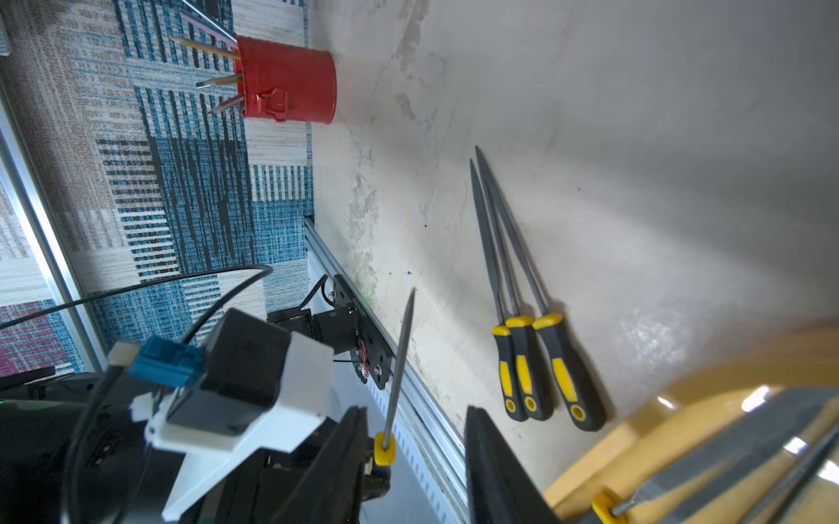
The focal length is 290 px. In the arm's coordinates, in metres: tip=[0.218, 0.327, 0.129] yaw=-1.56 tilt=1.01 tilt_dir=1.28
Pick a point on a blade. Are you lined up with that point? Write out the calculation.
Blade: pixel (476, 184)
Where the gripper would land, going straight down: (602, 334)
Error right in the picture ≈ -0.095 m
Error up in the picture ≈ 0.076 m
Picture right, in the arm's axes = (cos(yaw), sin(yaw)) = (cos(-1.56), sin(-1.56)) = (0.011, -1.000)
Picture up, in the arm's axes = (-sin(yaw), cos(yaw)) = (1.000, 0.011)
Move = error right × picture right + error up × picture up = -0.095 × (0.011, -1.000) + 0.076 × (1.000, 0.011) = (0.075, 0.096) m
Target = tip + move = (0.218, 0.327) + (0.075, 0.096) = (0.293, 0.423) m
Length of the move = √(0.075² + 0.096²) = 0.122 m
Lined up (within 0.02 m)? 0.122 ≥ 0.02, so no
